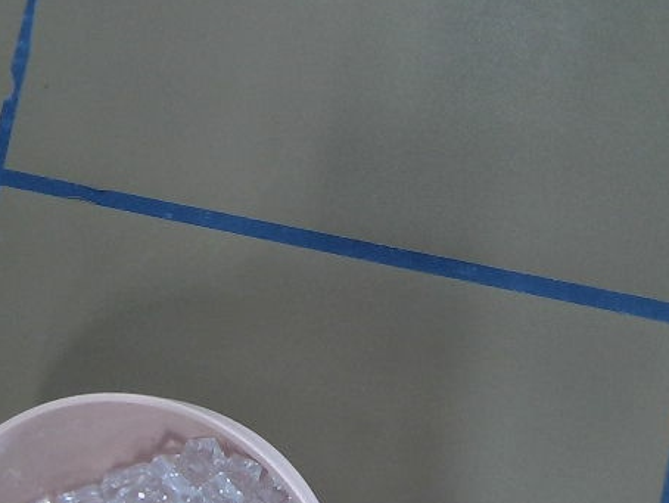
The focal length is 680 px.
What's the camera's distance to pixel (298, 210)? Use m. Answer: 0.377
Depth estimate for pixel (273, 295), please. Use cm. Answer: 37.6
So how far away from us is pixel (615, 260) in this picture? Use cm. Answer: 34.5
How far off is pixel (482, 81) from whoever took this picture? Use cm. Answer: 36.5
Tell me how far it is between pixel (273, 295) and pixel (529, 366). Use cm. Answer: 14.2
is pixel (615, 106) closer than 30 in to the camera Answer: Yes.
